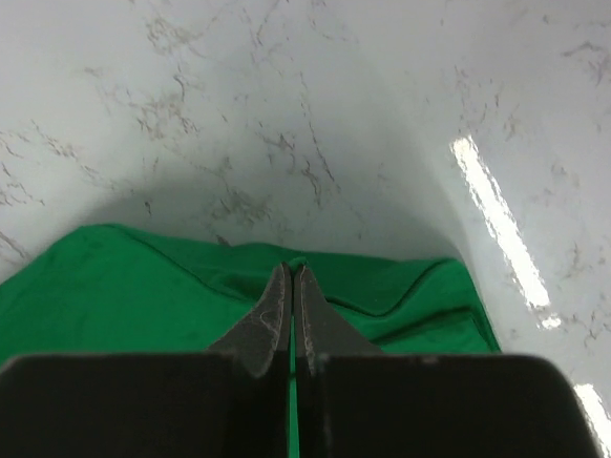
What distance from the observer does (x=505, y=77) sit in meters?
0.18

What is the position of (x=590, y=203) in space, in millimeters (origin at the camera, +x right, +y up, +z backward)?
(134, 12, -192)

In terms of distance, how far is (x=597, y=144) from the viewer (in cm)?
18.3

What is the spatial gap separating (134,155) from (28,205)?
10.1 centimetres

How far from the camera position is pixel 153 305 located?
27.4 centimetres

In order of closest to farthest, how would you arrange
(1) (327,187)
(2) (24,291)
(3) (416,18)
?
(3) (416,18) < (1) (327,187) < (2) (24,291)

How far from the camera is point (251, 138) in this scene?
0.736ft

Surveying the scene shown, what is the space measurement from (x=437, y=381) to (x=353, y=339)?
0.05 meters

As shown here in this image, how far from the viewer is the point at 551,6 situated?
17.1cm

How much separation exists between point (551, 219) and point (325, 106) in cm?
12.3

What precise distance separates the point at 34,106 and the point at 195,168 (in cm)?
11.8

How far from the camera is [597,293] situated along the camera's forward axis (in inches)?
8.06

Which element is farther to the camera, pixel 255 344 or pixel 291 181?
pixel 291 181

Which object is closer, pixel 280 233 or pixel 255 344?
pixel 255 344

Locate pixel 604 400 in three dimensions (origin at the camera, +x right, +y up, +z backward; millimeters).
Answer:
(158, -91, -219)

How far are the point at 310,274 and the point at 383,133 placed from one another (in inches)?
3.97

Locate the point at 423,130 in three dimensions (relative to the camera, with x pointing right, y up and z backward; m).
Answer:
(0.058, 0.048, -0.200)

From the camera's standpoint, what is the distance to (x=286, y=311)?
103mm

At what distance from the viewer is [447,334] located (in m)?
0.22

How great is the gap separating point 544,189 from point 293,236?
0.427 ft

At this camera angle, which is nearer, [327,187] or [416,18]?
[416,18]

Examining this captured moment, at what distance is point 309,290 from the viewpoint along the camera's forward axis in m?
0.12

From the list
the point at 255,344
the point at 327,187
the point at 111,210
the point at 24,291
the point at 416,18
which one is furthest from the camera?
the point at 24,291
